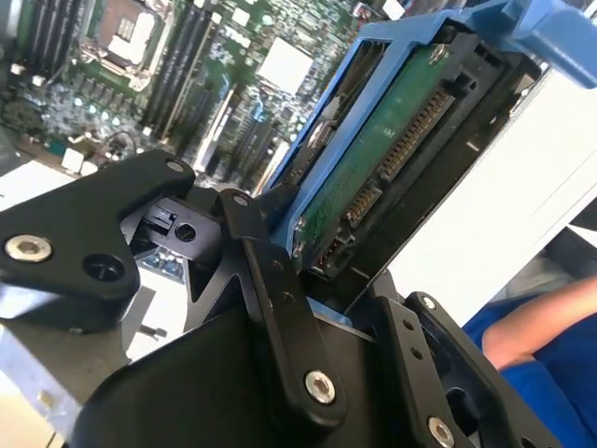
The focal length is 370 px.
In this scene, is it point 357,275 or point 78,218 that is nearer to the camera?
point 78,218

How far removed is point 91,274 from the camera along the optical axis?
0.06m

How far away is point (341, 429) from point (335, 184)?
7.5cm

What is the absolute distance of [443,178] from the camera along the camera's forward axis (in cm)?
10.0

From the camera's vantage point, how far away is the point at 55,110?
1.324 ft

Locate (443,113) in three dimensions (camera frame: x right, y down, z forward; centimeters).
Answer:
(3.8, -3.0, 9.6)

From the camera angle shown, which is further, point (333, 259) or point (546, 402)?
point (546, 402)

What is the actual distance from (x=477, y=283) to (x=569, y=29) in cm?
55.9

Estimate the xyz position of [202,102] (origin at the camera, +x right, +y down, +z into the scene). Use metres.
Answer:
(-0.106, -0.137, 0.402)

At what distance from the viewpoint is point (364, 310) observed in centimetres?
10.8

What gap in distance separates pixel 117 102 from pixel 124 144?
0.05 metres

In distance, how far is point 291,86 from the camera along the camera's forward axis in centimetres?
39.6

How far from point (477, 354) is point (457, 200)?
0.44m

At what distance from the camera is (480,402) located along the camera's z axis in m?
0.09

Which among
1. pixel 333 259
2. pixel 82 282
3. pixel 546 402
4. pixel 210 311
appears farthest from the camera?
pixel 546 402

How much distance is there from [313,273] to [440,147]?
2.01 inches

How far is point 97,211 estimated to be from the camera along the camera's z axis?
0.07m

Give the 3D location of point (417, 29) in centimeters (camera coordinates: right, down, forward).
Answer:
(3.6, -6.0, 11.1)

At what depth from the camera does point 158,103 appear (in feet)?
1.31

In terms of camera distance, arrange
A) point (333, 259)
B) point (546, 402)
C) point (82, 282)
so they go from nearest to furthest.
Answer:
point (82, 282)
point (333, 259)
point (546, 402)

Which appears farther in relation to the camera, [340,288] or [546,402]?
[546,402]

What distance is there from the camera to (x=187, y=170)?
104 millimetres

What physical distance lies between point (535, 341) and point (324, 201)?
2.633ft
